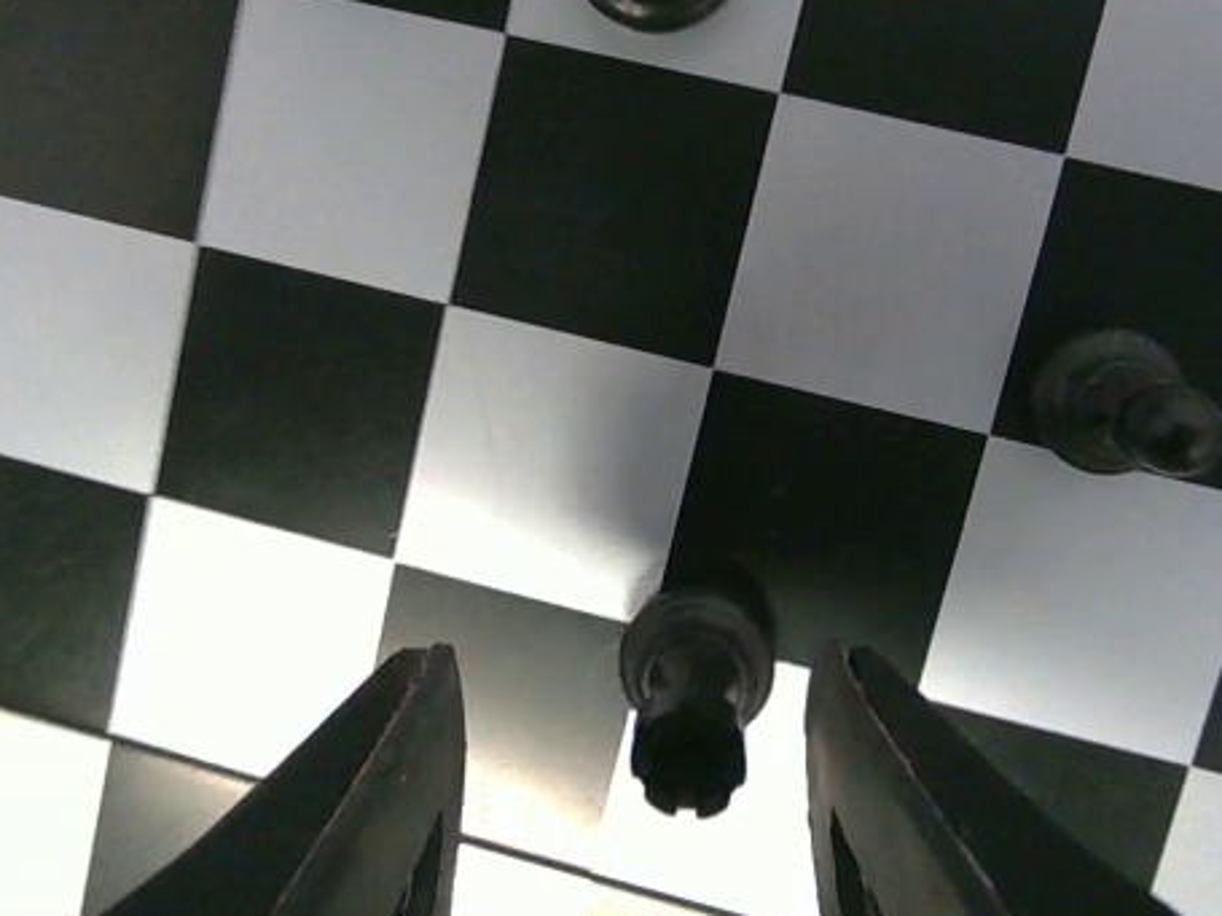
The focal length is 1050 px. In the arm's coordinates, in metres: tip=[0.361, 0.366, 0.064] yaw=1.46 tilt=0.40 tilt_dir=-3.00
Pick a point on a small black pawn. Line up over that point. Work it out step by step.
Small black pawn: pixel (1113, 401)
Spot straight below the gripper: (648, 648)
Gap right in the image ≈ 0.046 m
Gap up in the image ≈ 0.027 m
Image right, in the arm's axes = (cos(yaw), sin(yaw)) = (cos(1.46), sin(1.46)) = (0.111, 0.994)
Image up, in the arm's axes = (-sin(yaw), cos(yaw)) = (-0.994, 0.111)
Move = gap right × image right + gap up × image up = 0.046 × (0.111, 0.994) + 0.027 × (-0.994, 0.111) = (-0.022, 0.049) m
Target = tip + move = (0.361, 0.366) + (-0.022, 0.049) = (0.339, 0.415) m
Length of the move = √((-0.022)² + 0.049²) = 0.054 m
Lined up before the move (within 0.02 m)? 0.054 ≥ 0.02, so no
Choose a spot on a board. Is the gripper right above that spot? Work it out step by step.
Board: pixel (259, 321)
Spot straight below the gripper: (648, 648)
Gap right in the image ≈ -0.048 m
Gap up in the image ≈ 0.034 m
Image right, in the arm's axes = (cos(yaw), sin(yaw)) = (cos(1.46), sin(1.46)) = (0.111, 0.994)
Image up, in the arm's axes = (-sin(yaw), cos(yaw)) = (-0.994, 0.111)
Move = gap right × image right + gap up × image up = -0.048 × (0.111, 0.994) + 0.034 × (-0.994, 0.111) = (-0.039, -0.044) m
Target = tip + move = (0.361, 0.366) + (-0.039, -0.044) = (0.322, 0.322) m
Length of the move = √((-0.039)² + (-0.044)²) = 0.059 m
Lined up (within 0.02 m)? 0.059 ≥ 0.02, so no
